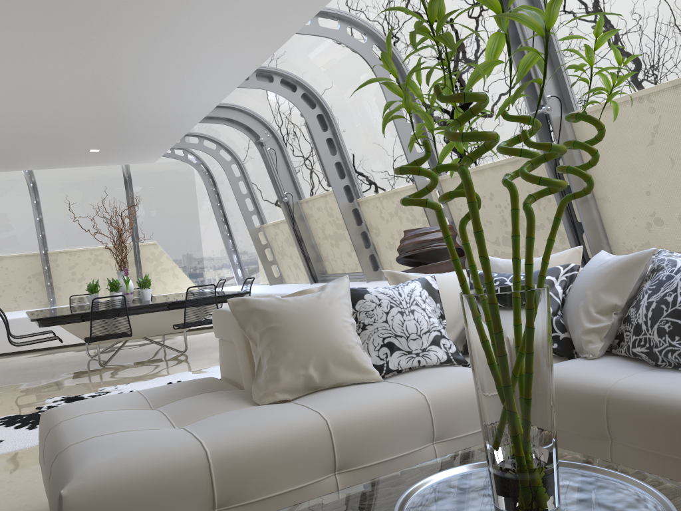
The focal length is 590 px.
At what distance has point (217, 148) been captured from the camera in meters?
9.50

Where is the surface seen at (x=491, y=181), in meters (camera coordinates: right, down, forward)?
(1.32, -0.65, 5.17)

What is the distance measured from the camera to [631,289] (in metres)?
2.59

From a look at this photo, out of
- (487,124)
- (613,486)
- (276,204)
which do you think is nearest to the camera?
(613,486)

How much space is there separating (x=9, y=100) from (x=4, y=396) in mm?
2995

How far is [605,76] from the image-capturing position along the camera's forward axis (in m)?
1.41

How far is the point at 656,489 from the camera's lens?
138 centimetres

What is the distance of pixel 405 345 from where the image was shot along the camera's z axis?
2.77m

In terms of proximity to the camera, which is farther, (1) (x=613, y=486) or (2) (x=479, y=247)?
(1) (x=613, y=486)

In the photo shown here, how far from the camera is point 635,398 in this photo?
2132mm

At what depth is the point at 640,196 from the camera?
407 cm

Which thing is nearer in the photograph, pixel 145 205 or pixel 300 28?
pixel 300 28

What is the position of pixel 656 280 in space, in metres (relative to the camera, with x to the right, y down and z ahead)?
(1.33, 0.11, 2.49)

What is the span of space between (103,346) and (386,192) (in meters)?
6.00

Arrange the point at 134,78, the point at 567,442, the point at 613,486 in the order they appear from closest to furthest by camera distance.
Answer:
1. the point at 613,486
2. the point at 567,442
3. the point at 134,78

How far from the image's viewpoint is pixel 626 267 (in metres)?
2.64

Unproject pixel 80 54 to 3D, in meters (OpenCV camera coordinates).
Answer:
(-2.08, -1.61, 4.73)

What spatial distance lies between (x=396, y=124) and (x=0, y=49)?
3303 mm

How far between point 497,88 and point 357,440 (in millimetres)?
3533

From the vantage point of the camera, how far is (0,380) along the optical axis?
7.23 m

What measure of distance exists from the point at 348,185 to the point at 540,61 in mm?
5732

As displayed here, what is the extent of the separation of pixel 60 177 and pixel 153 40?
6.55 metres

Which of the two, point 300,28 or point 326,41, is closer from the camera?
point 300,28
